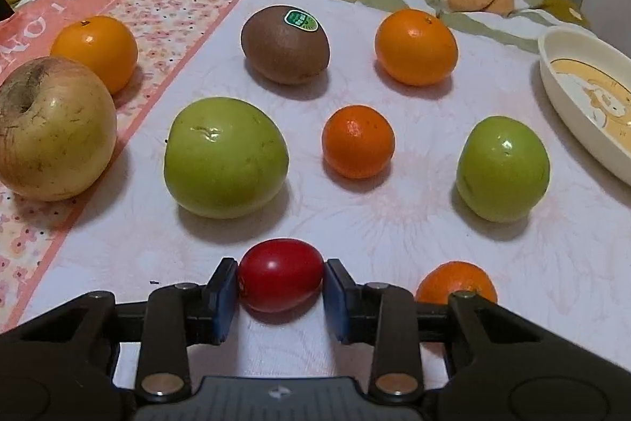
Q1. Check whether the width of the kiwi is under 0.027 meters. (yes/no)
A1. no

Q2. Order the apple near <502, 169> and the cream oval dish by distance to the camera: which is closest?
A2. apple

